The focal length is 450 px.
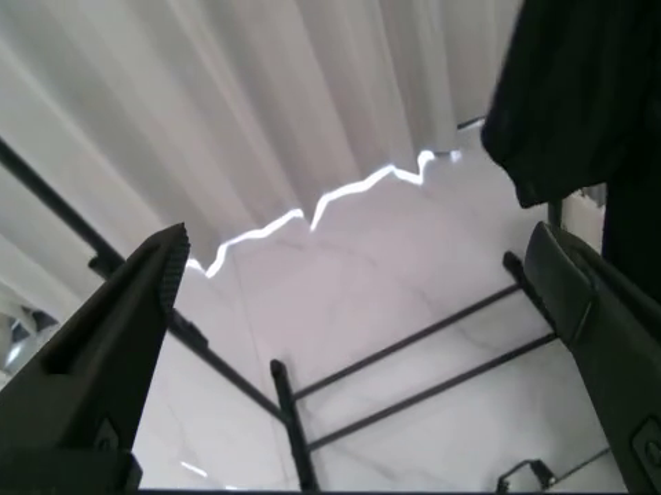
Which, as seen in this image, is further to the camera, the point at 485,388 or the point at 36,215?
the point at 36,215

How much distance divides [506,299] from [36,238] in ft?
4.577

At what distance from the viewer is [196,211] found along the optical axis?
1.512m

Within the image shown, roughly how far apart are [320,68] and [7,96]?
0.807 metres

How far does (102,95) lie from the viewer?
1.153 metres

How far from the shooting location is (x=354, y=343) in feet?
4.144

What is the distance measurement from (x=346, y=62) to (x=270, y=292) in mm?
747

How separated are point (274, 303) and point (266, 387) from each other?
10.99 inches

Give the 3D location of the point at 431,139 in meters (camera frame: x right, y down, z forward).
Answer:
(0.347, -0.374, 1.565)

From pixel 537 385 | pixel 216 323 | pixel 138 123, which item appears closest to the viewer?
pixel 537 385

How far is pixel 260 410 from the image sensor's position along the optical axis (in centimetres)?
121.6

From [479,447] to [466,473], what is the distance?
6.5 cm

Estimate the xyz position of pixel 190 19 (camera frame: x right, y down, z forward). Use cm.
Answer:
(-34.9, -56.8, 110.6)

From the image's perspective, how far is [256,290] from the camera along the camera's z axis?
148.6 cm

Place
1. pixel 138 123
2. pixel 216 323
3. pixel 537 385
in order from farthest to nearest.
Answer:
pixel 216 323 > pixel 138 123 > pixel 537 385

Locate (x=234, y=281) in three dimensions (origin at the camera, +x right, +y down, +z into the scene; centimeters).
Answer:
(-33.1, 11.6, 154.0)

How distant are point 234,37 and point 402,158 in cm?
68.3

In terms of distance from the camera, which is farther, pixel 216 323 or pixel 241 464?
pixel 216 323

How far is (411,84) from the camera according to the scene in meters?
1.395

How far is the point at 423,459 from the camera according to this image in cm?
102.2

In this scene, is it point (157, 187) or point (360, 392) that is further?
point (157, 187)

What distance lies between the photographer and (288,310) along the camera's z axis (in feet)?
4.601

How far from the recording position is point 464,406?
42.00 inches
